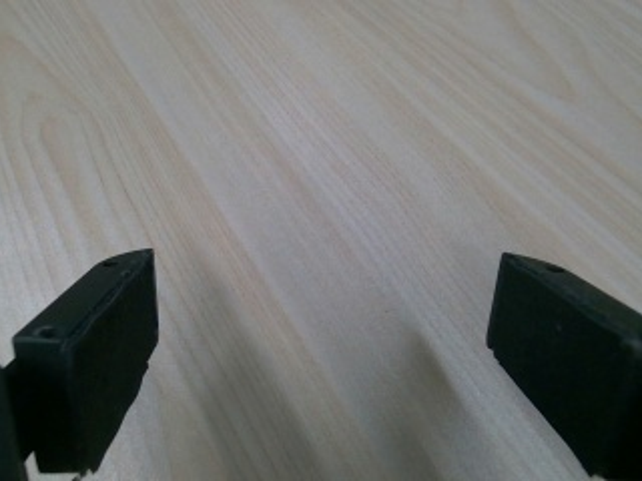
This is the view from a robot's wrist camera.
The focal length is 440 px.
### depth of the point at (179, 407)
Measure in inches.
4.4in or so.

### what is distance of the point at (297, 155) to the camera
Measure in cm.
I'd estimate 14.7cm.

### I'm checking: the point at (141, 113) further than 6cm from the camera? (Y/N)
Y

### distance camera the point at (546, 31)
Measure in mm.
Its depth is about 179mm.

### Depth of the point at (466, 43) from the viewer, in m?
0.174m from the camera.

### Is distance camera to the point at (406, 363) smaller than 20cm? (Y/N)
Y

